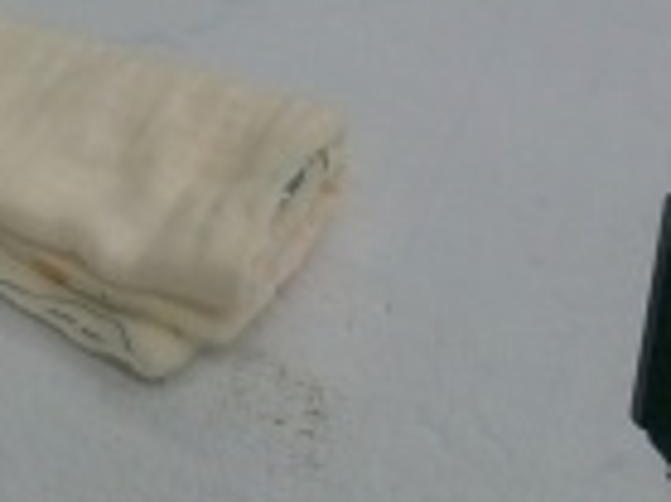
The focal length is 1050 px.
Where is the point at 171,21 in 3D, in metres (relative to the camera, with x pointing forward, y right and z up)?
(0.291, -0.046, 0.065)

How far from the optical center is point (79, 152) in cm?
22.0

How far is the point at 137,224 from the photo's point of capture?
207mm

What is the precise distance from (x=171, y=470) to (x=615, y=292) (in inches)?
4.37

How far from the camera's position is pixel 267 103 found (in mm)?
235

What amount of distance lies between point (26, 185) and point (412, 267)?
87 millimetres

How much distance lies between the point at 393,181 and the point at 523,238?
0.033 meters

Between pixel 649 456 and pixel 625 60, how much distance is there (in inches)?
5.57

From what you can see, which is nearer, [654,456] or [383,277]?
[654,456]

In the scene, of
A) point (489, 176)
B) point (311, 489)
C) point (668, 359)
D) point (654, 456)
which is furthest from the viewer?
point (489, 176)

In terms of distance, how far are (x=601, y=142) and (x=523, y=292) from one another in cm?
6.5

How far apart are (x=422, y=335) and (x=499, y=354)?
0.052 ft

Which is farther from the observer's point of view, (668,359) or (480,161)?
(480,161)

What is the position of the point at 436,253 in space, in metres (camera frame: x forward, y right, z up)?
(0.243, 0.021, 0.000)

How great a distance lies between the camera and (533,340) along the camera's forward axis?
23.0cm

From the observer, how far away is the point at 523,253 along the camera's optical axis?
9.79 inches

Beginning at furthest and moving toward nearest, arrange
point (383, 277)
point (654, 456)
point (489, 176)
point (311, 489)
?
point (489, 176) > point (383, 277) > point (654, 456) > point (311, 489)

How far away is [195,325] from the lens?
0.203 meters

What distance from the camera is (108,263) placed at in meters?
0.199

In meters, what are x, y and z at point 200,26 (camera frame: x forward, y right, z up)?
(0.292, -0.038, 0.063)

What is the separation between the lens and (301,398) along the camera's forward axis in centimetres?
20.6

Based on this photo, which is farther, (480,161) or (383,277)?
(480,161)

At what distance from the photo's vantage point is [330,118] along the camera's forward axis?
0.234m
